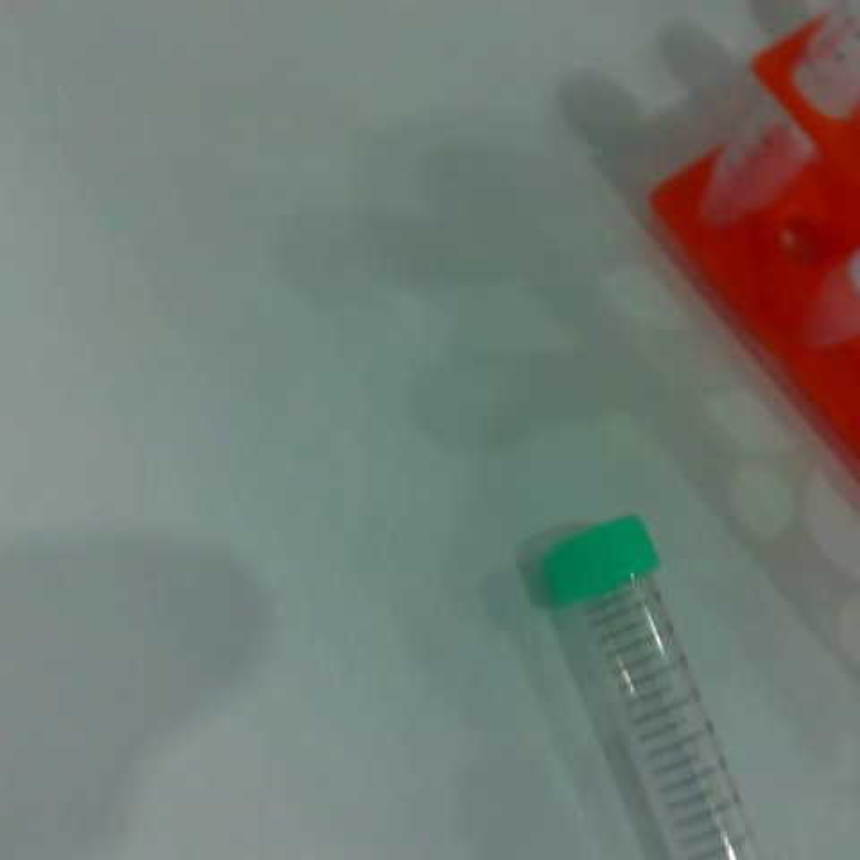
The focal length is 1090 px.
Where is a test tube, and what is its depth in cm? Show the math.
Location: (599, 574)
Endpoints: (610, 714), (696, 685)
Size in the image = √((696 − 610)² + (714 − 685)²) = 91 px
Real size ≈ 1.7 cm
Depth = focal length × real size / size in the image = 1090 × 1.7 / 91 = 20.4 cm
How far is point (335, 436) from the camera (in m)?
0.20
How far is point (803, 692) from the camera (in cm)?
22.4
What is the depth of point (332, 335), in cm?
21.2
